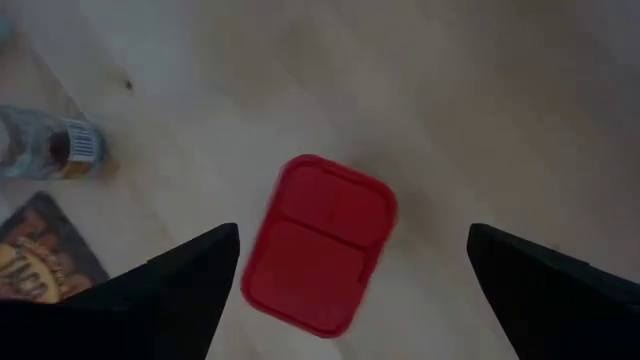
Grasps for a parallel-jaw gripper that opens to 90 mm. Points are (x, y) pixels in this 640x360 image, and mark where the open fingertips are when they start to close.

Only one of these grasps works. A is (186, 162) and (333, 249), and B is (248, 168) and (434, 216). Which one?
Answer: B

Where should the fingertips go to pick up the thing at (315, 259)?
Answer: [[255, 205], [393, 262]]

